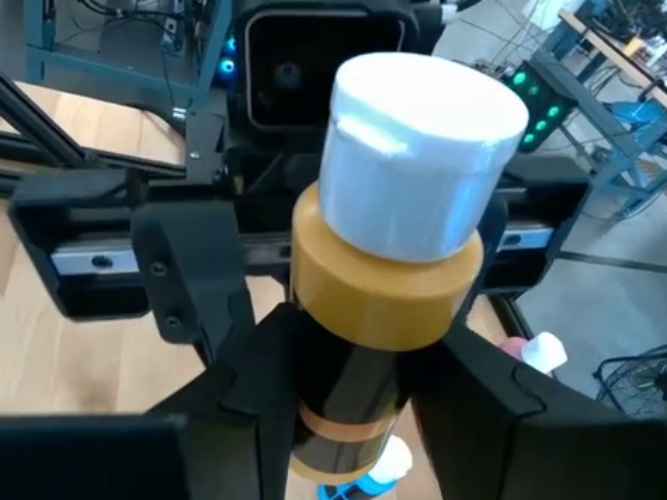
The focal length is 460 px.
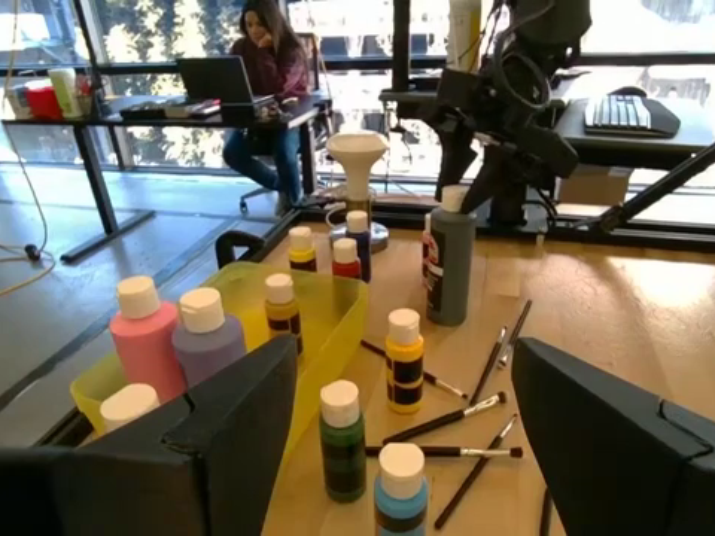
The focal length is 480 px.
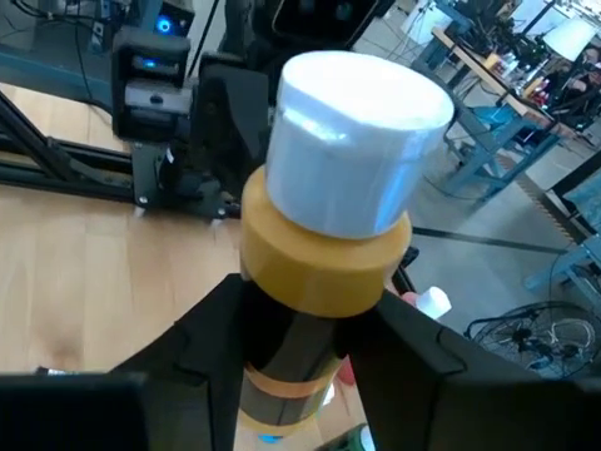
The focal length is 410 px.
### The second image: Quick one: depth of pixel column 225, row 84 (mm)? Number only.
2203

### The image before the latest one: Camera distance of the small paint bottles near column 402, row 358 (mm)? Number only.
423

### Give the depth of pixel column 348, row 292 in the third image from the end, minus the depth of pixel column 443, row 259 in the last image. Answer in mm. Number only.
-2598

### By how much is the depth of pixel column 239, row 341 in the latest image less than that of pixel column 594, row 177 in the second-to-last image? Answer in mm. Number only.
2067

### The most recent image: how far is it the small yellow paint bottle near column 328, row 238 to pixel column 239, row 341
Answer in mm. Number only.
32

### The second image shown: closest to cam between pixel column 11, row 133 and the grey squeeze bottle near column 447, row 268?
grey squeeze bottle near column 447, row 268

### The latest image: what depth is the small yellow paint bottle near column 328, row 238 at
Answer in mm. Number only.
72

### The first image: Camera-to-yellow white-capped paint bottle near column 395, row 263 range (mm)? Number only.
72

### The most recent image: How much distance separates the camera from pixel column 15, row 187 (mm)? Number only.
424

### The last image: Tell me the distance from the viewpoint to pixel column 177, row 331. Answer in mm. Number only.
71

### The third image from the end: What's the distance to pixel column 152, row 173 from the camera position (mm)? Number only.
499

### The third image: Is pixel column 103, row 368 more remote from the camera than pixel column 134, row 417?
Yes

